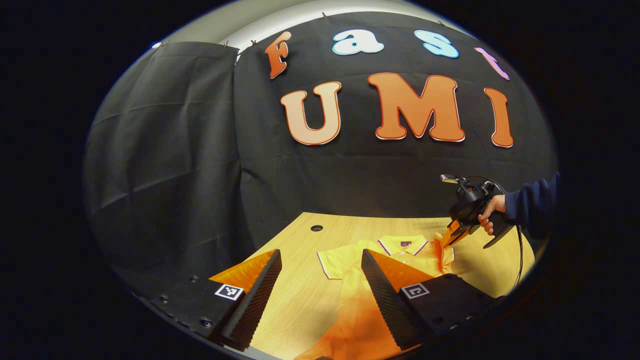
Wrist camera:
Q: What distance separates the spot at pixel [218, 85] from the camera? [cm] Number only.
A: 54.6
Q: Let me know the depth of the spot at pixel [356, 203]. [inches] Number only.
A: 28.7
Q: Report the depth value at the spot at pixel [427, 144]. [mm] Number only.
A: 500
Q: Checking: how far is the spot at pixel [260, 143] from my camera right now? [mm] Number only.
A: 745
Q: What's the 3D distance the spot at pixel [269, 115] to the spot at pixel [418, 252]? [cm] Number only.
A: 92.9
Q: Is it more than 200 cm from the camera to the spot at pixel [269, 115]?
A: no
